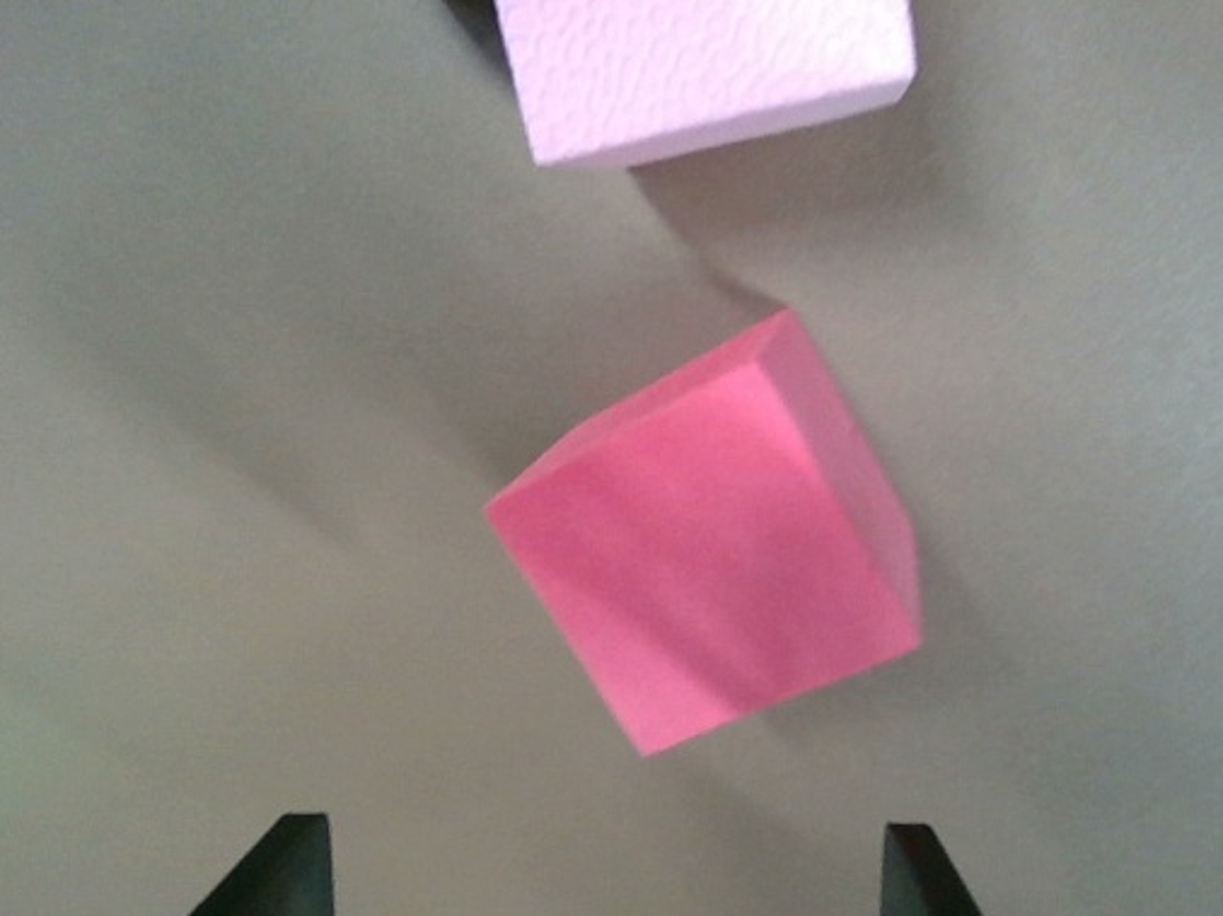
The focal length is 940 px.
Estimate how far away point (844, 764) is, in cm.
24.4
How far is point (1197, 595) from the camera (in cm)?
21.1
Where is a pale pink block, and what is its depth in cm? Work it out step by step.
Location: (656, 39)
Edges: (506, 45), (914, 45)
Size in the image = 914 − 506 = 408 px
True size ≈ 6.1 cm
Distance = focal length × true size ÷ size in the image = 940 × 6.1 ÷ 408 = 14.1 cm
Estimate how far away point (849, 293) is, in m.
0.206
